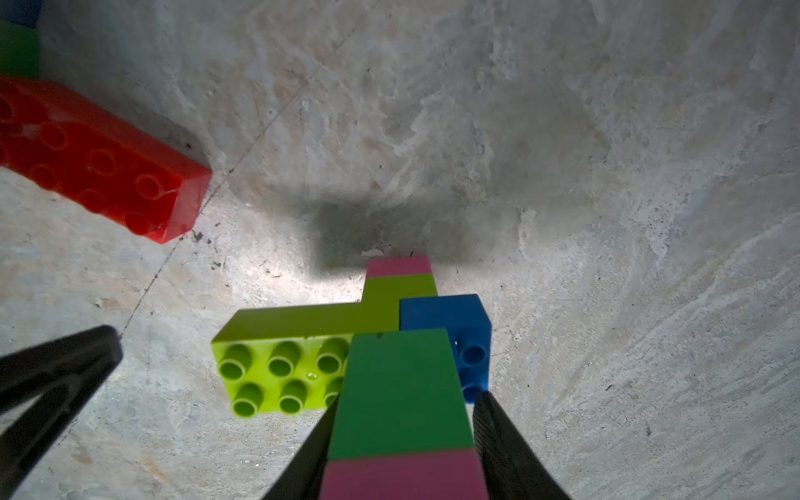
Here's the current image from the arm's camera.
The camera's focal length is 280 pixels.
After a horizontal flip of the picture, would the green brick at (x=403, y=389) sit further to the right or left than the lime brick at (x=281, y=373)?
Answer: Left.
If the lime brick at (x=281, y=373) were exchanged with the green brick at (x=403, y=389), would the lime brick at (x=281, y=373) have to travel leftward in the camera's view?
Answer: No.
